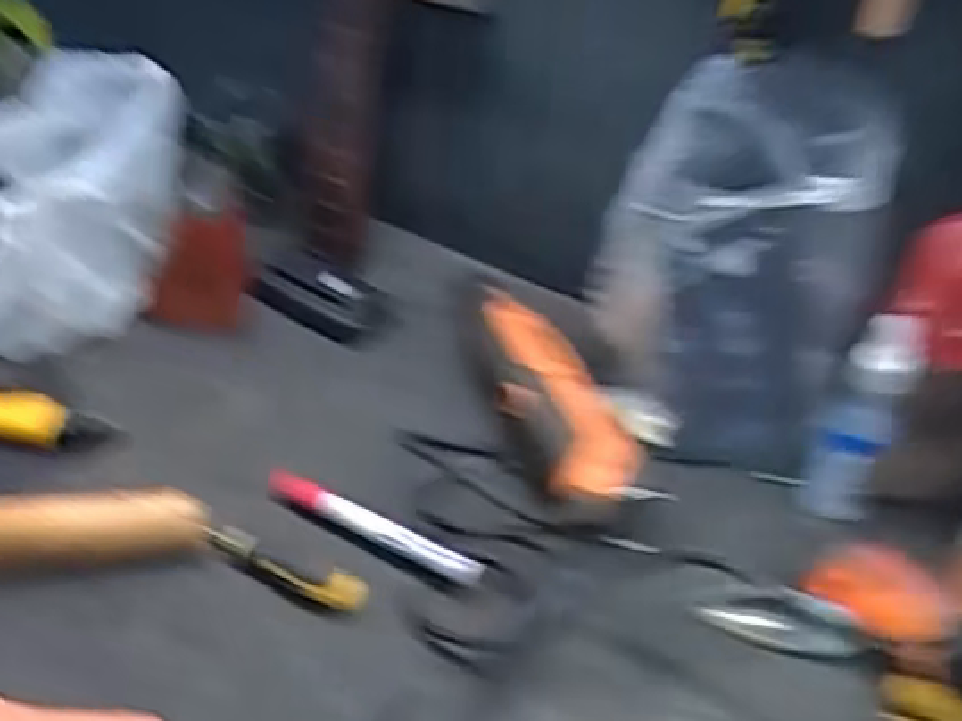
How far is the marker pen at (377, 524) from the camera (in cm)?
61.0
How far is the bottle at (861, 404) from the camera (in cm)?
58.1
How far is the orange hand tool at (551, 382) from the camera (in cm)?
65.0
